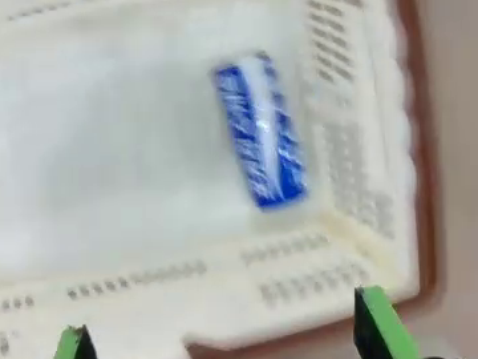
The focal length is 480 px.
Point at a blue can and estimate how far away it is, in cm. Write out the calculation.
Position in the image: (262, 134)
Opposite edges: (239, 59), (285, 205)
Size in pixels = sqrt((285 - 239)^2 + (205 - 59)^2) = 153 px
True size ≈ 13.7 cm
Depth = focal length * true size / size in pixels = 480 * 13.7 / 153 = 43.0 cm
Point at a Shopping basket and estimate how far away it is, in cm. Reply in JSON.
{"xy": [418, 112], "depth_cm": 24.2}
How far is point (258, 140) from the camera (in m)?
0.42
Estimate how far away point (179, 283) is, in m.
0.38
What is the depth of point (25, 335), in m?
0.32
